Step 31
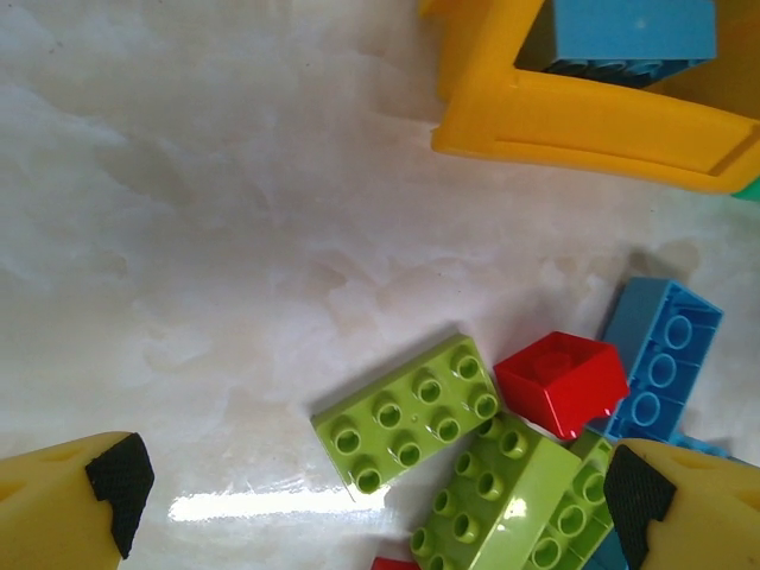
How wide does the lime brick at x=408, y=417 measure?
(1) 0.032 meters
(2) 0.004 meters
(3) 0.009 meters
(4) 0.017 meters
1
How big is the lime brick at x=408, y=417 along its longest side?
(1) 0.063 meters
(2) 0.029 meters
1
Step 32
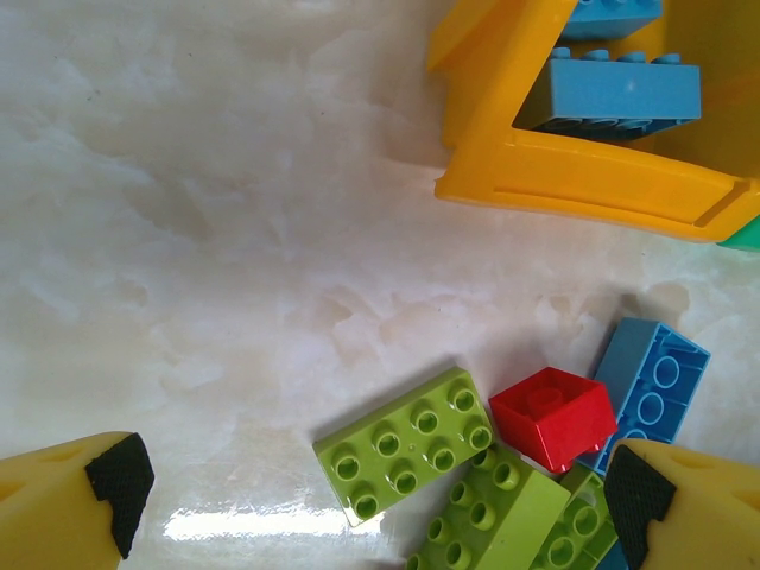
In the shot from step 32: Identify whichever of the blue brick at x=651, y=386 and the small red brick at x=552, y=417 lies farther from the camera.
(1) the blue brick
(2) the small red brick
1
